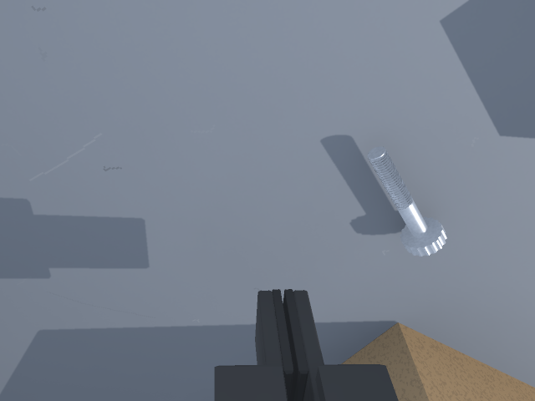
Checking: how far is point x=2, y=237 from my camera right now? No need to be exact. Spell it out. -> fourteen centimetres
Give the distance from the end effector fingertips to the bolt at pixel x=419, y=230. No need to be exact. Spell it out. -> five centimetres
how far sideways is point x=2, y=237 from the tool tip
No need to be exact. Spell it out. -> left: nine centimetres
